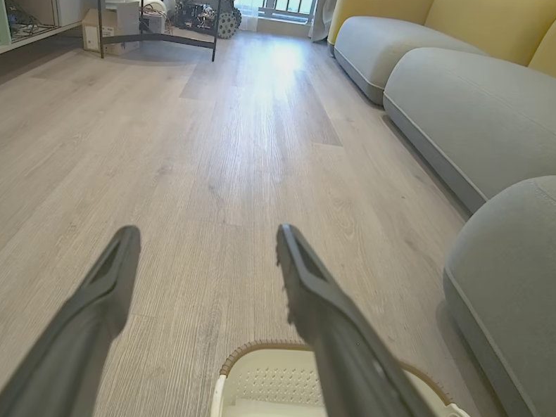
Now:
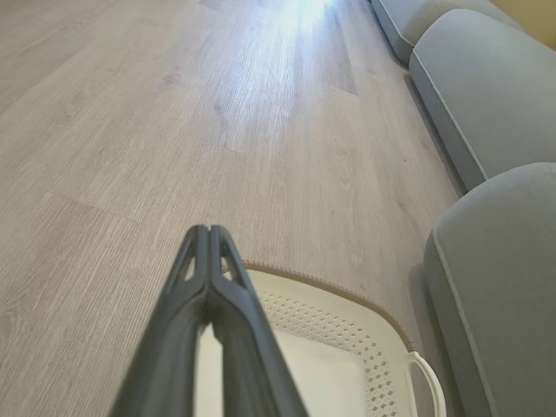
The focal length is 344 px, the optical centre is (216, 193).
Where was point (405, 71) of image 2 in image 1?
[382, 112]
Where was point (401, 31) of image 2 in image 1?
[369, 79]
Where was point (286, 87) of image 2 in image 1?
[273, 153]
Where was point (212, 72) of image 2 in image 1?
[201, 155]
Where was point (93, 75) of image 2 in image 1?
[93, 182]
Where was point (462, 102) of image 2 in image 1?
[442, 131]
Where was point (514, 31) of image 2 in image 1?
[471, 56]
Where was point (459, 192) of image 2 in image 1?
[464, 217]
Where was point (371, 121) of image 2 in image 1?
[361, 167]
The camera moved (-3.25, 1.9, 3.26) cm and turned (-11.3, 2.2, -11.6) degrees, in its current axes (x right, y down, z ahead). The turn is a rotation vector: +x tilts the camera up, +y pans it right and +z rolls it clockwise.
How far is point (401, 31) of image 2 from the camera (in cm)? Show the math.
Match in image 1: (369, 79)
Lens distortion: small
With the camera's turn undone = (369, 79) rotated by (11.3, -2.2, 11.6) degrees = (393, 36)
Disparity in x = 393 - 401 = -8 px, too small to triangulate
Depth by eye ≈ 166.9 cm
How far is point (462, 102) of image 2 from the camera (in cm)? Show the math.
Match in image 1: (442, 131)
Lens distortion: too large to triangulate
Depth by eye ≈ 109.5 cm
